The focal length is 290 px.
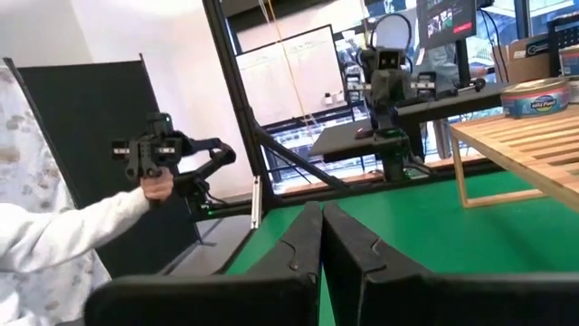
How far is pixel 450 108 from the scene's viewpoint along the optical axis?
114.7 cm

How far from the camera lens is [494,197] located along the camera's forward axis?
0.564 metres

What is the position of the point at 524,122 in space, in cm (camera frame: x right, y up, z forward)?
(35.3, 6.3, 44.1)

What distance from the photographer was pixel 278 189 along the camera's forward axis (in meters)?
0.901

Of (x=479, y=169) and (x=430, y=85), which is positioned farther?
(x=479, y=169)

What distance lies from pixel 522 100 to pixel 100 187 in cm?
185.5

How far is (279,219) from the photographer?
29.85 inches

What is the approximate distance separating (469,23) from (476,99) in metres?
0.293

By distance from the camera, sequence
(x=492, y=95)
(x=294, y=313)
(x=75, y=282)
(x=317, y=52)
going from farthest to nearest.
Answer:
1. (x=317, y=52)
2. (x=75, y=282)
3. (x=492, y=95)
4. (x=294, y=313)

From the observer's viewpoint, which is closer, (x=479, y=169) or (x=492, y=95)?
(x=479, y=169)

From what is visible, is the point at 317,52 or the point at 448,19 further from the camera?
the point at 317,52

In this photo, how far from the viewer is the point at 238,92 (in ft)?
2.589

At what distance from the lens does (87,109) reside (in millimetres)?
1630

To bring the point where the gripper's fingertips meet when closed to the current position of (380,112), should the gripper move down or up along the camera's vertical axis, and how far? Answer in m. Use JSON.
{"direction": "up", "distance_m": 0.141}

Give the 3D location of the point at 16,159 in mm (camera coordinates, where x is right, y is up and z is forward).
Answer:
(-1214, 19, 1273)

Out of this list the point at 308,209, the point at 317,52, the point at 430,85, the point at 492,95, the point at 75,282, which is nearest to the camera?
the point at 308,209

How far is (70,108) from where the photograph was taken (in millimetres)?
1543

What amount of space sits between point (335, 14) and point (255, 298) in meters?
3.186

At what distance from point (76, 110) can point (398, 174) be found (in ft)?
5.562

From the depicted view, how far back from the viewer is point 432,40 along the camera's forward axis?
138.4cm

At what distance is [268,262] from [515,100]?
0.560 m

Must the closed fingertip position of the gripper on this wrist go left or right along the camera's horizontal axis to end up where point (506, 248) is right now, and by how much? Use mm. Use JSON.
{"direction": "right", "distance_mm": 302}

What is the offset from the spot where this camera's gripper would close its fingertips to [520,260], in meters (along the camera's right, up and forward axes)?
(0.299, -0.112, 0.284)

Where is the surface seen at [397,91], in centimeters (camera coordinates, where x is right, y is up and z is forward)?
(20.7, 14.2, 57.6)

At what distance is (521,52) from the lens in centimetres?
225.5

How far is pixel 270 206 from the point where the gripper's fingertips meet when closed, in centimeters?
76.0

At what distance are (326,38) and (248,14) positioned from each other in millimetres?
902
